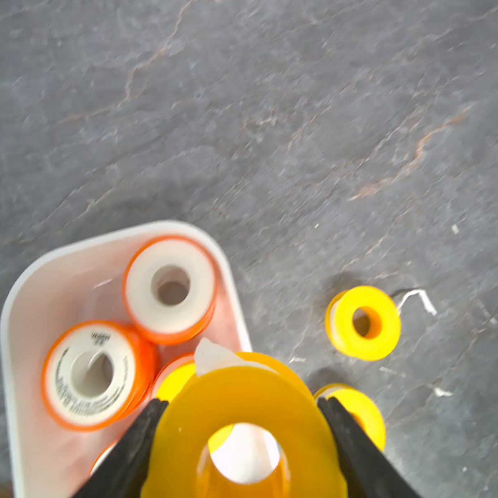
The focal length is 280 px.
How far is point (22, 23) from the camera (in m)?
0.32
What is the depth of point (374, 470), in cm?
6.1
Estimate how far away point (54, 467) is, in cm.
19.9
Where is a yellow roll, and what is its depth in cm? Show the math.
Pixel: (370, 348)
Opposite edges: (354, 357), (372, 287)
Size in pixels = √((372 − 354)² + (357 − 287)²) = 72 px
True size ≈ 5.9 cm
Distance from the camera = focal length × true size ÷ size in pixels = 280 × 5.9 ÷ 72 = 22.9 cm
